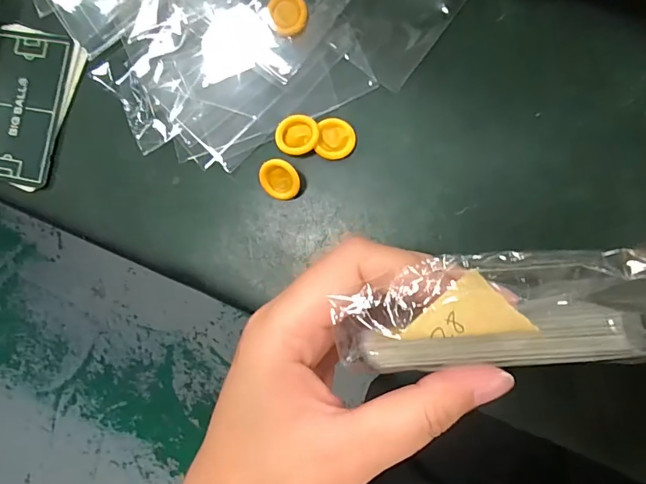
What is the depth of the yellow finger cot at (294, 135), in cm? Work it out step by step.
Opposite edges: (274, 135), (319, 135)
Actual size ~ 2.2 cm
Apparent size = 319 - 274 = 45 px
Focal length ~ 440 px
Depth = focal length * actual size / apparent size = 440 * 2.2 / 45 = 21.5 cm
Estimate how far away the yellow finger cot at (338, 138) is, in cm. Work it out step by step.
Opposite edges: (335, 117), (335, 160)
Actual size ~ 2.1 cm
Apparent size = 160 - 117 = 43 px
Depth = focal length * actual size / apparent size = 440 * 2.1 / 43 = 21.5 cm
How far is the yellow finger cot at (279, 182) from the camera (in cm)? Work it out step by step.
Opposite edges: (258, 179), (300, 179)
Actual size ~ 2.0 cm
Apparent size = 300 - 258 = 42 px
Depth = focal length * actual size / apparent size = 440 * 2.0 / 42 = 21.0 cm
